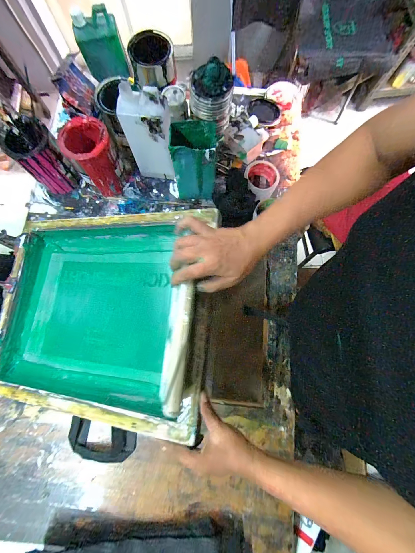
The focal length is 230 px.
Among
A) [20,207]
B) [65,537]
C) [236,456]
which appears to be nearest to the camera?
[236,456]

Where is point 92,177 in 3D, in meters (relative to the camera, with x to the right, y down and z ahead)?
(-0.282, -0.244, 0.572)

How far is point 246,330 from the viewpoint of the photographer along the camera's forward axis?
580 millimetres

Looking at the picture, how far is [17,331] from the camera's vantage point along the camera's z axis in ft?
1.740

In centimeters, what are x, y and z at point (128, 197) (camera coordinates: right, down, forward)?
(-22.0, -21.8, 64.4)

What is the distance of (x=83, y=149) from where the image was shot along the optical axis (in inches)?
21.50

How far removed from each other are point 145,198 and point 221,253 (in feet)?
1.310

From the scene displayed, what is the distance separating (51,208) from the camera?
0.644 m

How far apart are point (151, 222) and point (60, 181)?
0.353m

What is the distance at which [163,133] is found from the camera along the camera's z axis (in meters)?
0.496

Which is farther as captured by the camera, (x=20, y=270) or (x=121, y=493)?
(x=20, y=270)

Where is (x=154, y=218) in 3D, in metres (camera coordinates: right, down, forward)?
(-0.110, -0.119, 0.478)

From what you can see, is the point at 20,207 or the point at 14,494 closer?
the point at 14,494

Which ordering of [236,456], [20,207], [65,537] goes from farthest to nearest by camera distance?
[20,207]
[65,537]
[236,456]

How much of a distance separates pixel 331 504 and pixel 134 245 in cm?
54.1

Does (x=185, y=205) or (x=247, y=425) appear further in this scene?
(x=185, y=205)

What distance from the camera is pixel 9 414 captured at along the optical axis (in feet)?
1.736

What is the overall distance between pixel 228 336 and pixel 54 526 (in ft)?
1.815

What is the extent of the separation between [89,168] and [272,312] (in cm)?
56.6

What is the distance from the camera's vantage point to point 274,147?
684 millimetres

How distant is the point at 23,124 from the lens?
539 millimetres

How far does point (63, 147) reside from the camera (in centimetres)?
49.0

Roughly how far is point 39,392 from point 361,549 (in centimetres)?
55.6
